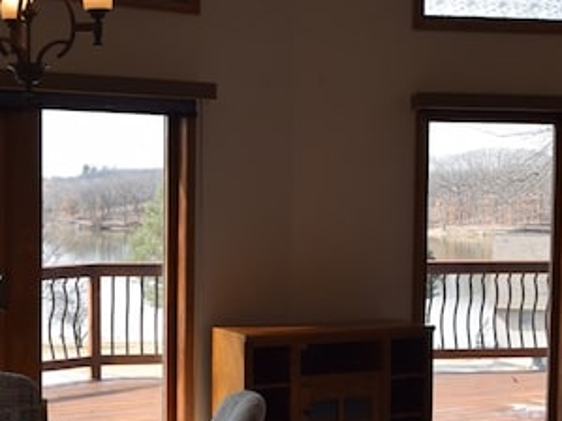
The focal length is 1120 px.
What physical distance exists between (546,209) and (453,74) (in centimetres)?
97

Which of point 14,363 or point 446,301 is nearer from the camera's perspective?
point 14,363

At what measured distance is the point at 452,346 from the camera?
645cm

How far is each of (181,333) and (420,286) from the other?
1.39 metres

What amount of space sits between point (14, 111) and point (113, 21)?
659 millimetres

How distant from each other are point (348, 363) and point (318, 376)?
252 millimetres

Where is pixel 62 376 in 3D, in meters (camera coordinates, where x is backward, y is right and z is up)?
(-5.45, -1.07, -0.82)

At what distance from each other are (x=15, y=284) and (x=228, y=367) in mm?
1119

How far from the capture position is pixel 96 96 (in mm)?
5304

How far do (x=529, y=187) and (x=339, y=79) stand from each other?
131cm

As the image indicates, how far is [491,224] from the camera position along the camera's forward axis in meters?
6.39

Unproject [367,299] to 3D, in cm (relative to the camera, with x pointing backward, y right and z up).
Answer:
(-609, 46, -48)

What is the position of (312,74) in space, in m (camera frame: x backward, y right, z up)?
(-5.93, 0.17, 0.71)

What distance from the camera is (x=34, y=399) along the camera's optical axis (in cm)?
400

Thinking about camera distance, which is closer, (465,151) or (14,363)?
(14,363)

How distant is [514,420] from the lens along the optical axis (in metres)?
6.47

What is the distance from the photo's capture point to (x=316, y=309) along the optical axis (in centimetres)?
598

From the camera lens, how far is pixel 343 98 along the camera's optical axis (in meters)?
5.99

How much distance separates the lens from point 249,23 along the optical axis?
5.76 metres

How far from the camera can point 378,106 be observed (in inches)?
239
